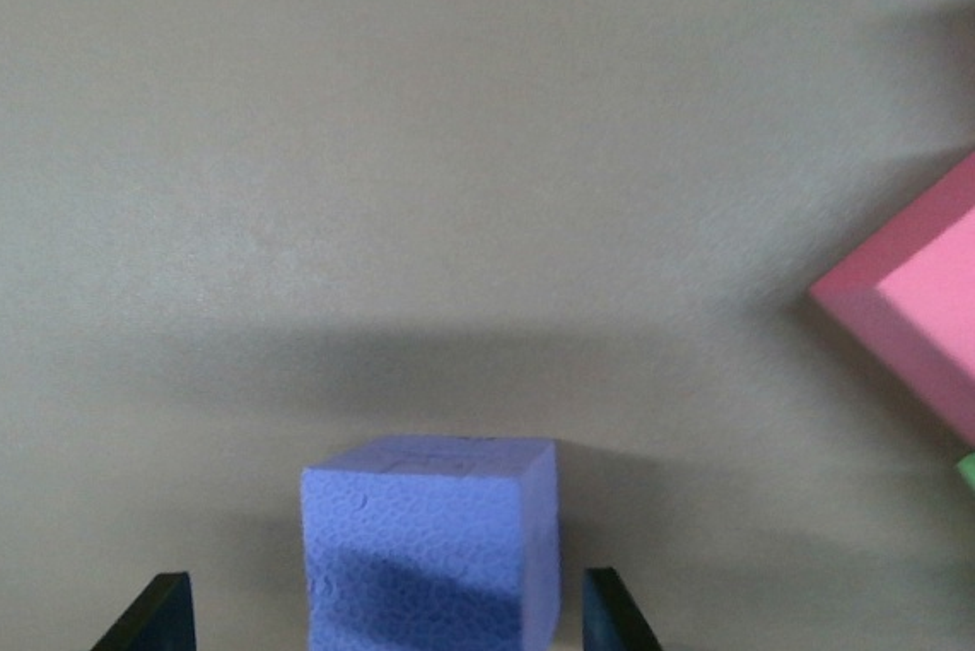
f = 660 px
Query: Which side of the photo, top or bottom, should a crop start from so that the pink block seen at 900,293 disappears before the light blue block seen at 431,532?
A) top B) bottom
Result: A) top
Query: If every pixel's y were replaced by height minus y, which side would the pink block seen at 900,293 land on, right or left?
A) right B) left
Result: A) right
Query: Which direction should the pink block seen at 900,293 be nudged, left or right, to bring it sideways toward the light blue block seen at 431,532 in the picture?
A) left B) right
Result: A) left
